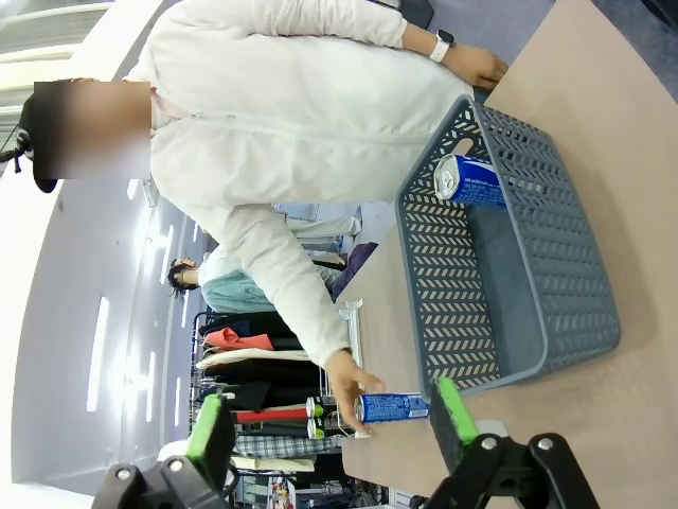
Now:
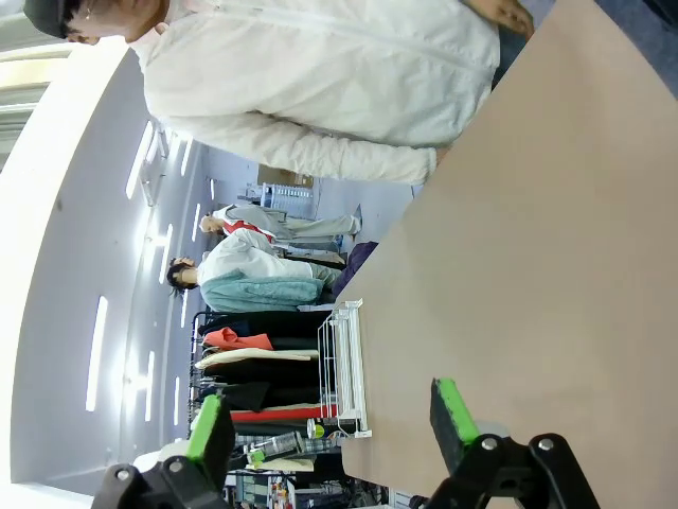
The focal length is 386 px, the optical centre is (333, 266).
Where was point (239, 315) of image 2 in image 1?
[240, 316]
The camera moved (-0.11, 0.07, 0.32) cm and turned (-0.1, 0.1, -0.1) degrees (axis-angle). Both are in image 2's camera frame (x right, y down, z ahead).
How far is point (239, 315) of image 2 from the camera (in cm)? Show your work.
Match in image 1: (240, 316)
Lens distortion: small
With the camera's turn undone = (240, 316) rotated by (0.1, -0.1, 0.1) degrees = (239, 315)
Shift in x = 239 - 239 = 0 px, too small to triangulate
Depth ≈ 198.5 cm
